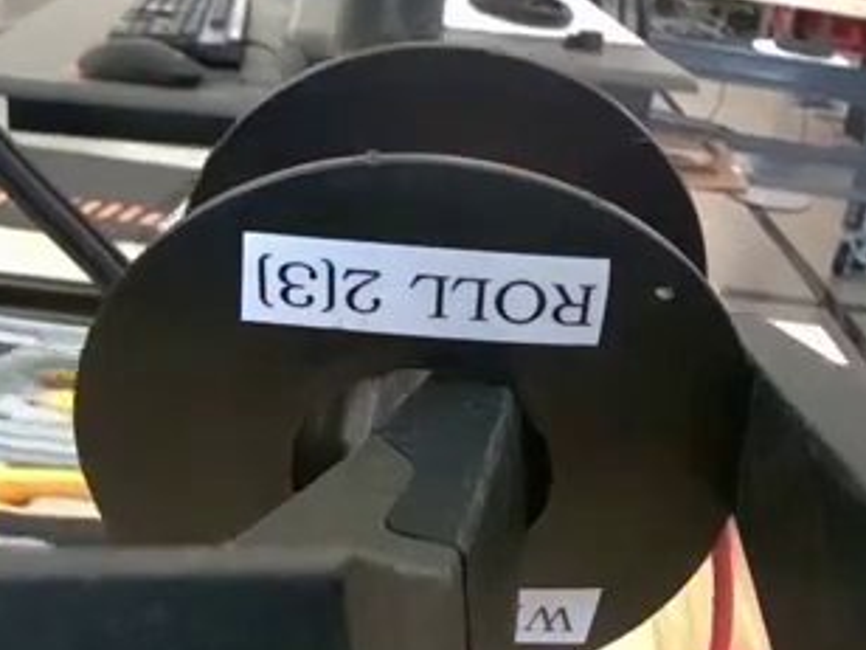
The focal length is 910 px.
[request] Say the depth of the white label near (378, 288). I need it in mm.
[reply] roughly 89 millimeters
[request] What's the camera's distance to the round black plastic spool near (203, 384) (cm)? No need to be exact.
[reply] roughly 9 centimeters
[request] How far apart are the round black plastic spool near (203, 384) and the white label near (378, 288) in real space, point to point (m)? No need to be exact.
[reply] roughly 0.02 meters
